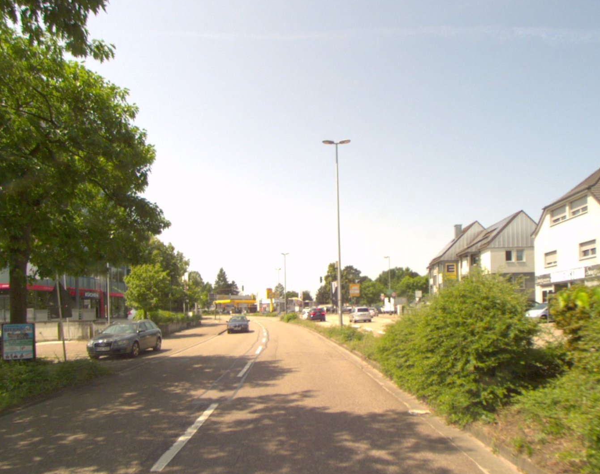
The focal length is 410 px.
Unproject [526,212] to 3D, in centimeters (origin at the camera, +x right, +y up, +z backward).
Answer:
(2611, 255, -4848)

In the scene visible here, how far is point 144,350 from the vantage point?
54.0ft

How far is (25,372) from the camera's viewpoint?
9.39 meters

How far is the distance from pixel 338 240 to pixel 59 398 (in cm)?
1567

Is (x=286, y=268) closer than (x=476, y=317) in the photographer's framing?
No

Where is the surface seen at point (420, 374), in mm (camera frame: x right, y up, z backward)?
(1806, -2068, -5849)

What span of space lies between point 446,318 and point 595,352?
257 centimetres

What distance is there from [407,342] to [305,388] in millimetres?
2815

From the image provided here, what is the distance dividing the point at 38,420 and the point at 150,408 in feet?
6.08

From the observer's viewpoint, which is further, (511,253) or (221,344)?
(511,253)

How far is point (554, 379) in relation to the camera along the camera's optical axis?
546 centimetres

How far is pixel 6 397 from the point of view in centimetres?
760

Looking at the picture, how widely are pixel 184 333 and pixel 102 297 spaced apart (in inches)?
825

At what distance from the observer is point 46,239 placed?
11291 millimetres

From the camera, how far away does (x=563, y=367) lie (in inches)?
202

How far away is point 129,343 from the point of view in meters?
14.9

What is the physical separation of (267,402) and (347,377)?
2.99 meters

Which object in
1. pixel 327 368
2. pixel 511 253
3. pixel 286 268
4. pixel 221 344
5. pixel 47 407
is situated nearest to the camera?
pixel 47 407

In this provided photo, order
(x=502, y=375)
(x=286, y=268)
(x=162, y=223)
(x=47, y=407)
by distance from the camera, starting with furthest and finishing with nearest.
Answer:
(x=286, y=268) → (x=162, y=223) → (x=47, y=407) → (x=502, y=375)

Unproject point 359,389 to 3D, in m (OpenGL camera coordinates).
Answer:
(1.23, -3.18, -8.10)

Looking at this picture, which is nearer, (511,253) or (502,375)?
(502,375)

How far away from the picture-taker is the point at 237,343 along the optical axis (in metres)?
21.2

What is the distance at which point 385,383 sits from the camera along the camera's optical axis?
331 inches
